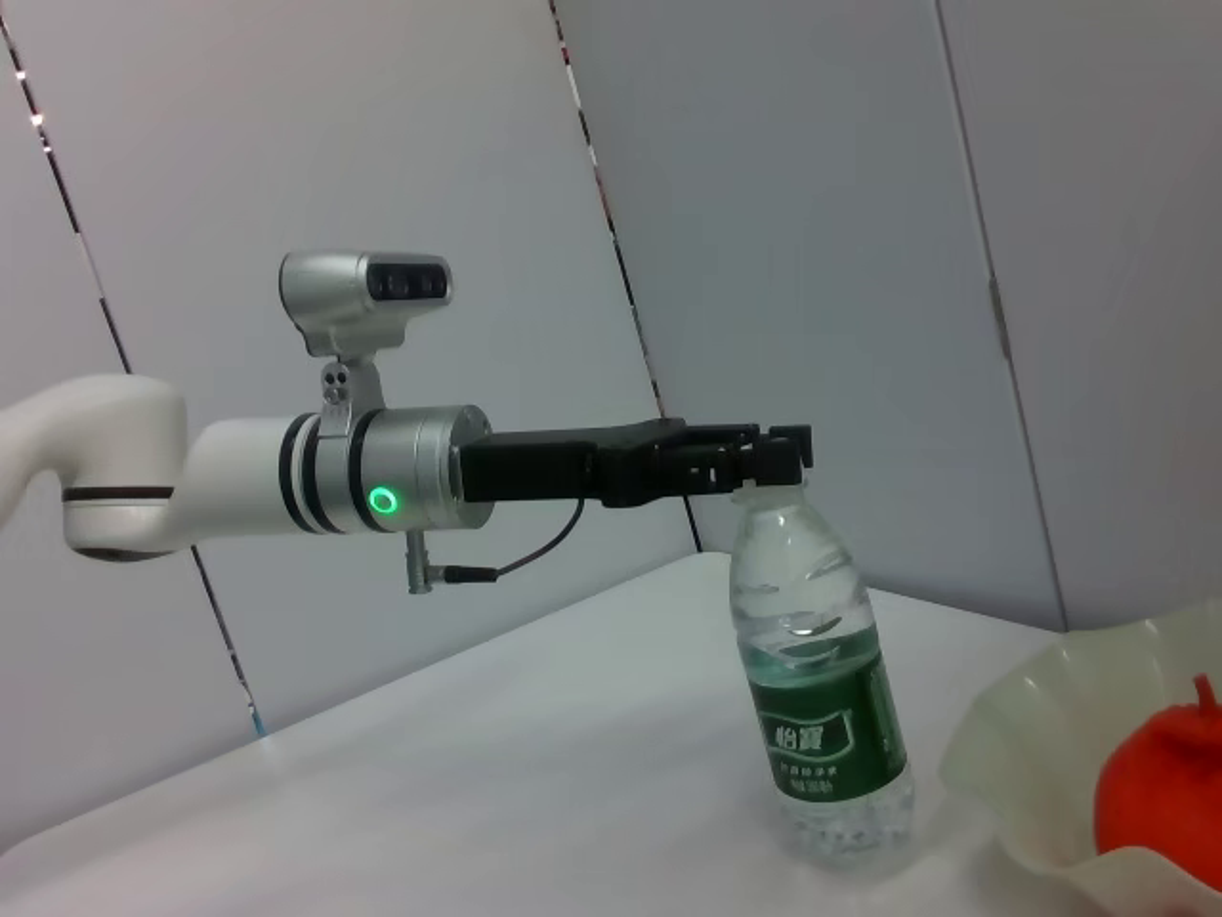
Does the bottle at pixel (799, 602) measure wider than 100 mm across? no
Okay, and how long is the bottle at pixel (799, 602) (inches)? 6.7 in
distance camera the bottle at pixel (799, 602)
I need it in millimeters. 476 mm
